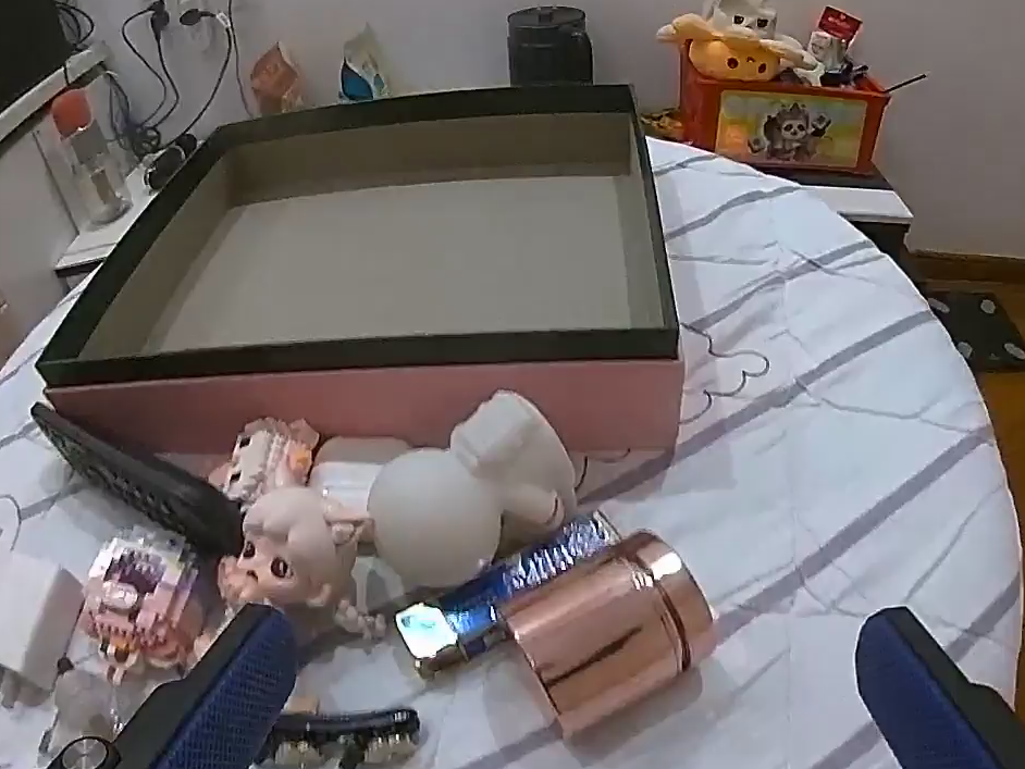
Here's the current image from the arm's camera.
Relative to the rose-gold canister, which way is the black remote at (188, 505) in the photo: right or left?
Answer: Left.
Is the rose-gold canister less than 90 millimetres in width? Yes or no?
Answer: Yes.
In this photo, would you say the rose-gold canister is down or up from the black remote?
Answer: Down.
